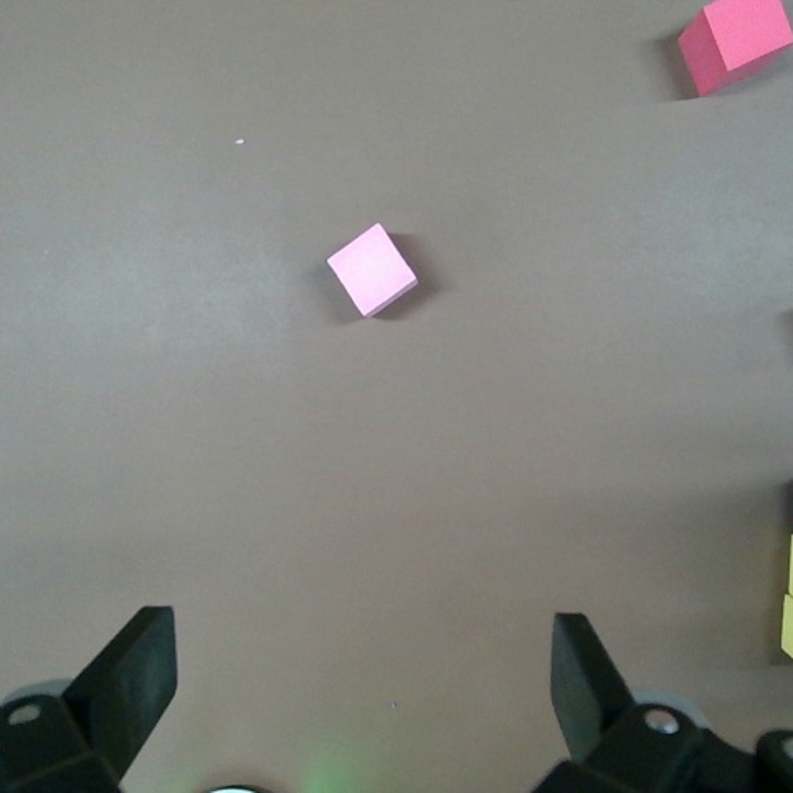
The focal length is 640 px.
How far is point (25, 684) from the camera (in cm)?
71.8
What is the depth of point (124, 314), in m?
0.667
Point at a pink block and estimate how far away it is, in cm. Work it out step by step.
Pixel: (372, 271)
Endpoints: (353, 242), (392, 301)
Size in pixels = √((392 - 353)² + (301 - 242)²) = 71 px
True size ≈ 6.5 cm
Depth = focal length · true size / size in pixels = 640 · 6.5 / 71 = 58.6 cm
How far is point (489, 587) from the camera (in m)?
0.674
